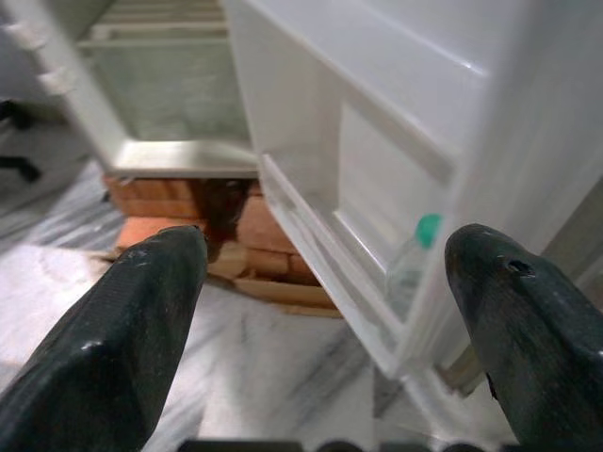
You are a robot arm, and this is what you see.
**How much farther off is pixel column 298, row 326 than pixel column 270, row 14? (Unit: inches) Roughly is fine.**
approximately 19 inches

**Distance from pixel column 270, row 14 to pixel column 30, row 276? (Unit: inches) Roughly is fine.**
approximately 38 inches

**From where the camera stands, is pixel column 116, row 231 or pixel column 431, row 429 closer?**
pixel column 431, row 429

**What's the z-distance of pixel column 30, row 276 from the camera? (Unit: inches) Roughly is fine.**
approximately 38 inches

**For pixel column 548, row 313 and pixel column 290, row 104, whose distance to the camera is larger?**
pixel column 290, row 104

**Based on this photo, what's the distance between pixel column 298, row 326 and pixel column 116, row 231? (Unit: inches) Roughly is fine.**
approximately 22 inches

